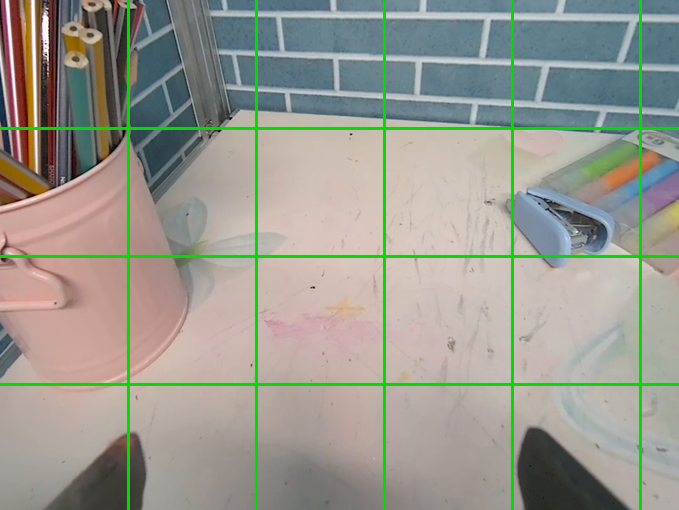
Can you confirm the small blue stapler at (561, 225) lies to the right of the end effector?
yep
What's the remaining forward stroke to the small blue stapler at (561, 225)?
around 17.7 centimetres
